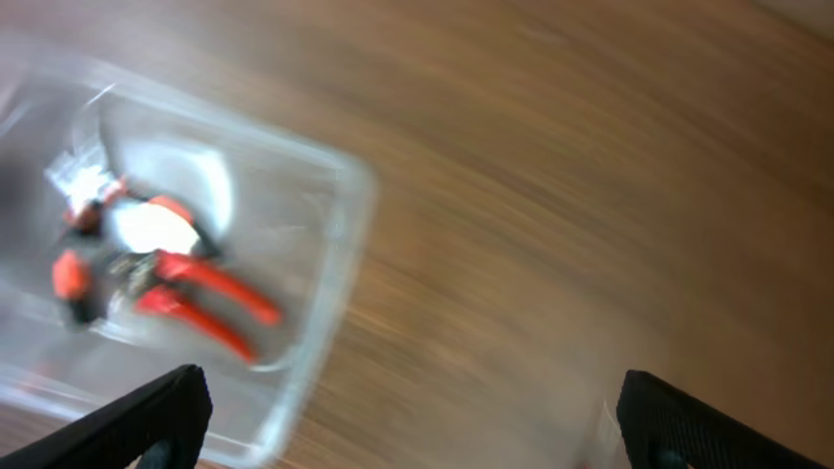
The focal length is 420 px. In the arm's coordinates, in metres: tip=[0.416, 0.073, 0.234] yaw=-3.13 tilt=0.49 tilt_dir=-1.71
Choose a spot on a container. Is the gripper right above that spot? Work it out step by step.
Container: at (276, 190)
Spot straight below the gripper: (388, 292)
Gap right in the picture ≈ -0.090 m
Gap up in the picture ≈ 0.080 m
Picture right, in the arm's axes = (cos(yaw), sin(yaw)) = (cos(-3.13), sin(-3.13)) = (-1.000, -0.012)
Picture up, in the arm's axes = (-sin(yaw), cos(yaw)) = (0.012, -1.000)
Move = gap right × picture right + gap up × picture up = -0.090 × (-1.000, -0.012) + 0.080 × (0.012, -1.000) = (0.091, -0.079) m
Target = tip + move = (0.416, 0.073) + (0.091, -0.079) = (0.507, -0.006) m
Length of the move = √(0.091² + (-0.079)²) = 0.121 m
Lined up (within 0.02 m)? 0.121 ≥ 0.02, so no
